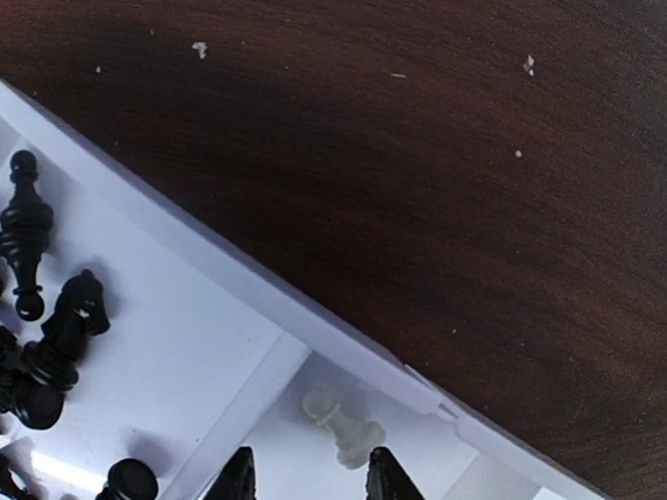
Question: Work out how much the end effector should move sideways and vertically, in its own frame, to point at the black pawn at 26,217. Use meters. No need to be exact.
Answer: The sideways and vertical offset from the gripper's axis to the black pawn at 26,217 is 0.07 m left and 0.06 m up.

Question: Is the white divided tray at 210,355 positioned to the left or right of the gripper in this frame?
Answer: Compared with the jaws, the white divided tray at 210,355 is off to the left.

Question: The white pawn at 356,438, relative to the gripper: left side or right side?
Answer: The side of the gripper that the white pawn at 356,438 is on is the right.

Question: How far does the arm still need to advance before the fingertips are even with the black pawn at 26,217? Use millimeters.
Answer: The forward offset of the black pawn at 26,217 from the gripper's fingertips along the approach axis is 21 mm.

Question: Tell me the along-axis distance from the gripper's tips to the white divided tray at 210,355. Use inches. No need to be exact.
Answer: Ignoring sideways offset, the white divided tray at 210,355 is ahead of the fingertips along the gripper's pointing direction by 1 in.

